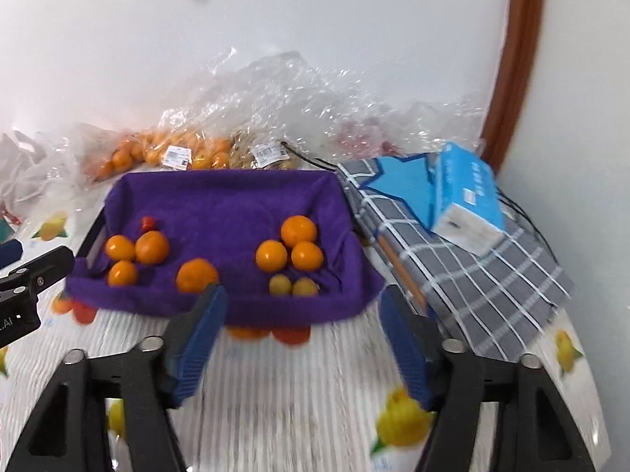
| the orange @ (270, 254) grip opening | 3.5 cm |
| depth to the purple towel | 37.0 cm |
